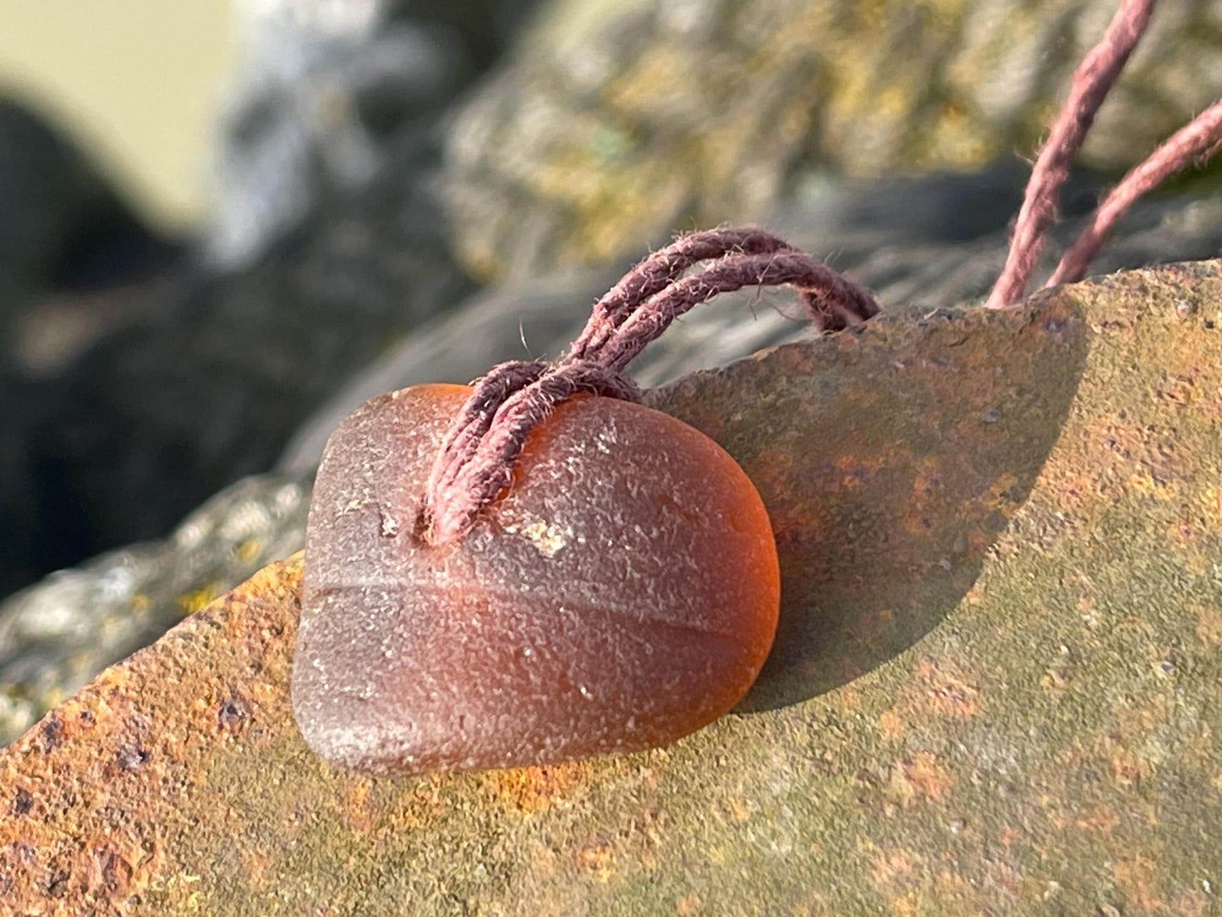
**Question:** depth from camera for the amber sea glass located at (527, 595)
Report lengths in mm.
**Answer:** 78 millimetres.

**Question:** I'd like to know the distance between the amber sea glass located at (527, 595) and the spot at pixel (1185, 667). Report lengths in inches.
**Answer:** 1.3 inches.

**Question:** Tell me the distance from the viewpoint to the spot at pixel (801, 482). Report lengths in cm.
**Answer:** 8.8 centimetres.

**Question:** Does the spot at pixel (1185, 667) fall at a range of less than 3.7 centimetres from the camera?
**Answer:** Nope.

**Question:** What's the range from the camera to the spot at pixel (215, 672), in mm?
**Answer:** 90 millimetres.

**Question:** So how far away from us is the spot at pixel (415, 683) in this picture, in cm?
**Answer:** 7.8 centimetres.

